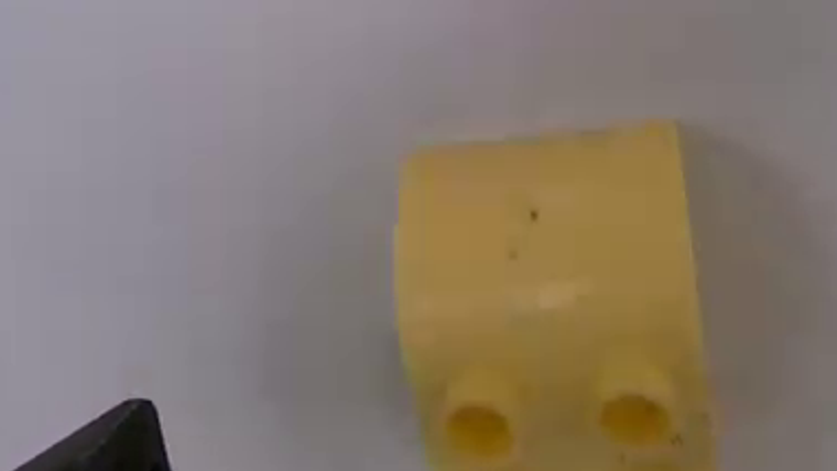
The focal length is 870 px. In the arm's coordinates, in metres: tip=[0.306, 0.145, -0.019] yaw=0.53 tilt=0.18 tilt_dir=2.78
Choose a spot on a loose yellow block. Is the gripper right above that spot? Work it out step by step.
Loose yellow block: at (551, 227)
Spot straight below the gripper: (513, 445)
Offset right in the picture ≈ 0.004 m
Offset up in the picture ≈ 0.028 m
Picture right, in the arm's axes = (cos(yaw), sin(yaw)) = (cos(0.53), sin(0.53)) = (0.863, 0.506)
Picture up, in the arm's axes = (-sin(yaw), cos(yaw)) = (-0.506, 0.863)
Move = offset right × picture right + offset up × picture up = 0.004 × (0.863, 0.506) + 0.028 × (-0.506, 0.863) = (-0.011, 0.026) m
New position = tip + move = (0.306, 0.145) + (-0.011, 0.026) = (0.295, 0.171) m
Distance to move = √((-0.011)² + 0.026²) = 0.028 m
Lined up (within 0.02 m)? 0.028 ≥ 0.02, so no
